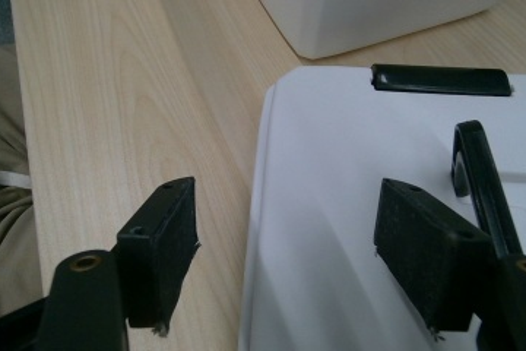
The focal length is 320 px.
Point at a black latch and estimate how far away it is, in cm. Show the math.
Pixel: (440, 79)
Endpoints: (372, 77), (508, 83)
Size in the image = sqrt((508 - 372)^2 + (83 - 77)^2) = 136 px
Actual size ≈ 6.8 cm
Depth = focal length * actual size / size in the image = 320 * 6.8 / 136 = 16.0 cm
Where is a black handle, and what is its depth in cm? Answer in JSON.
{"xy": [482, 182], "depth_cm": 8.5}
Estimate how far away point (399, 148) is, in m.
0.14
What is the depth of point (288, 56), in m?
0.21
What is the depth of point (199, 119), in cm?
18.9
